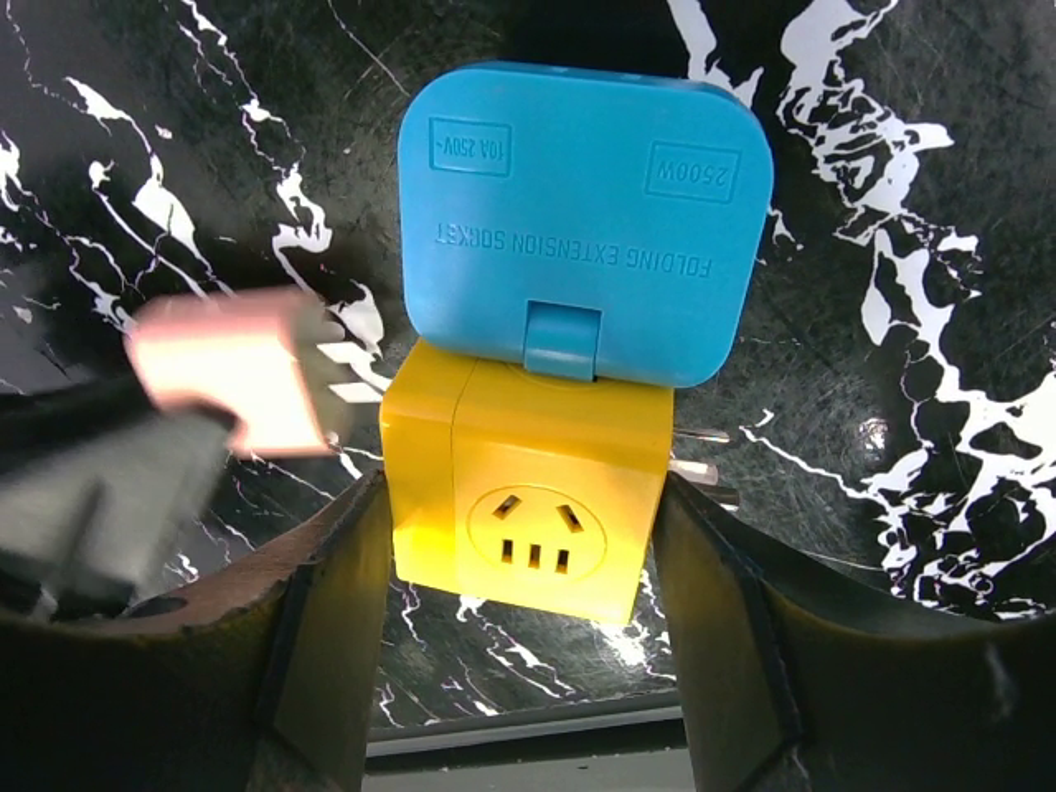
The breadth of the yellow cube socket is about six centimetres.
